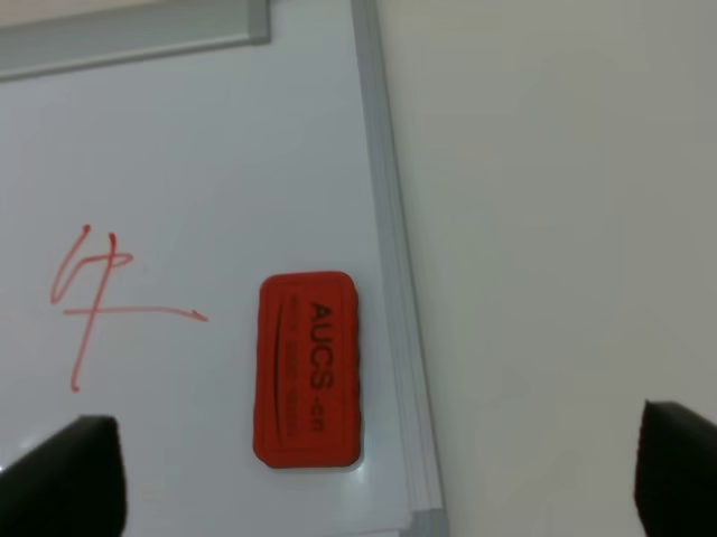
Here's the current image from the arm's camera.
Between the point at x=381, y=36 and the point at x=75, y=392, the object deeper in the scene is the point at x=381, y=36.
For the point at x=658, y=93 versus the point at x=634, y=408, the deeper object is the point at x=658, y=93.
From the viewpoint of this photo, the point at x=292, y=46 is 19 in away.
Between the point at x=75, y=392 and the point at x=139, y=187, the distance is 5 in.
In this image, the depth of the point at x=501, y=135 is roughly 17 in.
